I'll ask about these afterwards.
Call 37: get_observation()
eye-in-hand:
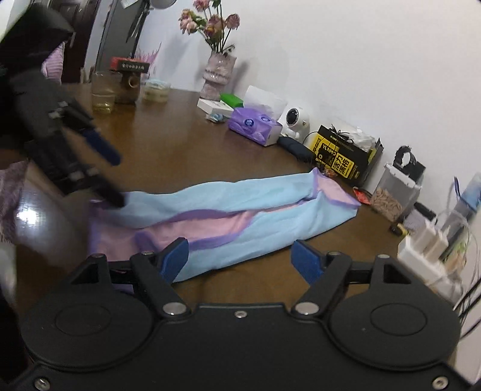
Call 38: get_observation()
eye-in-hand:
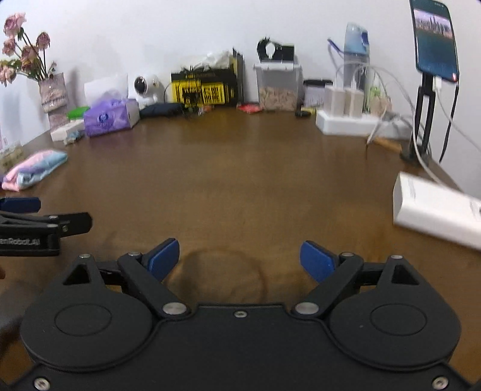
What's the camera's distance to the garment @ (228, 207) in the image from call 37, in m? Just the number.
0.300
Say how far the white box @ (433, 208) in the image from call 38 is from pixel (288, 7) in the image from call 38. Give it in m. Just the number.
0.579
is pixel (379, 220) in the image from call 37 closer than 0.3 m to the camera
No
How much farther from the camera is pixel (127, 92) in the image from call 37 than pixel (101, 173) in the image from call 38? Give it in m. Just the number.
0.252
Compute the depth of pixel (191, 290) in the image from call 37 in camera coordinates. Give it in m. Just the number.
0.194
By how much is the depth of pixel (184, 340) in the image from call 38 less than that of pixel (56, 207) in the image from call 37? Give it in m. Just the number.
0.161
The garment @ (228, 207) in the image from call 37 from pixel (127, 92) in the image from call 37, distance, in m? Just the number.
0.518
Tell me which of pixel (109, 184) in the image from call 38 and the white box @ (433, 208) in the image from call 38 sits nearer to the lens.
white box @ (433, 208) in the image from call 38
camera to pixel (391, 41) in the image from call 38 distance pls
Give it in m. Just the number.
0.397
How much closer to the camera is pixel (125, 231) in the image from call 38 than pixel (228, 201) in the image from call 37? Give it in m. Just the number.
0.119
